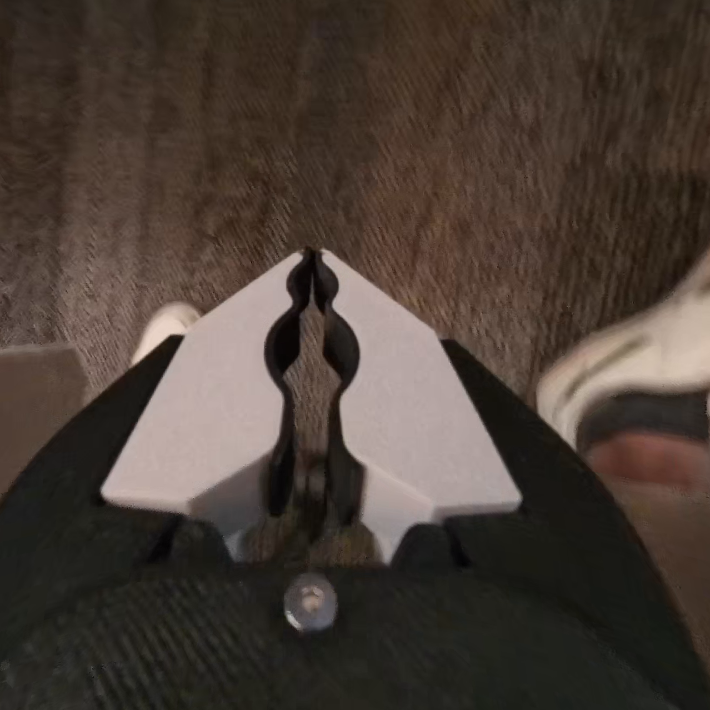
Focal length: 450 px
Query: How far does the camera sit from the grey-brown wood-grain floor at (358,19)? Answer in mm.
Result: 396 millimetres
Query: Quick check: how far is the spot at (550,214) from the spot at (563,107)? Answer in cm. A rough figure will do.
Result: 9 centimetres
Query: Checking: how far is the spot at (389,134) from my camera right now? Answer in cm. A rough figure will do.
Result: 42 centimetres
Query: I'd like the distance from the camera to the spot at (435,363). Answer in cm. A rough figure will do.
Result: 9 centimetres
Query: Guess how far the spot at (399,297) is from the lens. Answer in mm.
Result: 448 millimetres
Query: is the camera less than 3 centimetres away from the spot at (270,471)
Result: No
